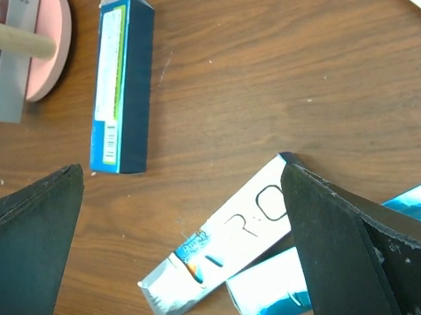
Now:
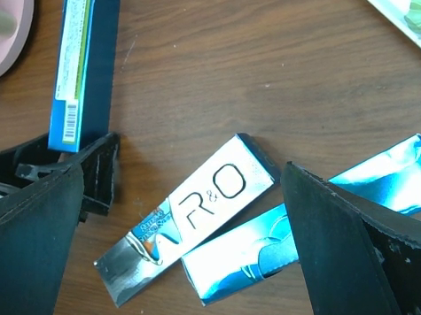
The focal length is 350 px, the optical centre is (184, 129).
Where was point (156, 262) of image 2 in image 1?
[200, 285]
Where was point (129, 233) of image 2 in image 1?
[172, 253]
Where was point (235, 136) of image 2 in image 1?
[277, 156]
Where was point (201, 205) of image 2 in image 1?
[245, 227]
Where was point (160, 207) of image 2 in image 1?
[202, 228]
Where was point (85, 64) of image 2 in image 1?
[122, 84]
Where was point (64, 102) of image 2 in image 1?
[103, 122]
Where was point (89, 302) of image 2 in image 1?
out of view
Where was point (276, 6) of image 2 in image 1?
[315, 16]
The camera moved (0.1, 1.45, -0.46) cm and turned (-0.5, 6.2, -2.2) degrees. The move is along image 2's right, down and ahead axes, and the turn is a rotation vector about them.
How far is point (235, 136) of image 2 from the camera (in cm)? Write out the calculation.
Same point in image 1: (277, 156)
Lens distortion: small
Without the rotation = (277, 156) rotated by (0.5, -6.2, 2.2) degrees = (236, 155)
Shift in y = 155 - 136 = 19 px
Pixels from centre = 155 - 129 = 26 px
Depth = (focal length * move down - pixels from centre * move ahead) / shift = (350 * 1.45 - 26 * (-0.46)) / 19 = (507.5 - (-11.96)) / 19 = 519.46 / 19 = 27.3 cm
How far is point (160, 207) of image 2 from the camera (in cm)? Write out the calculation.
Same point in image 1: (202, 228)
Lens distortion: small
Without the rotation = (202, 228) rotated by (0.5, -6.2, 2.2) degrees = (160, 225)
Shift in y = 225 - 207 = 18 px
Pixels from centre = 225 - 129 = 96 px
Depth = (focal length * move down - pixels from centre * move ahead) / shift = (350 * 1.45 - 96 * (-0.46)) / 18 = (507.5 - (-44.16)) / 18 = 551.66 / 18 = 30.6 cm
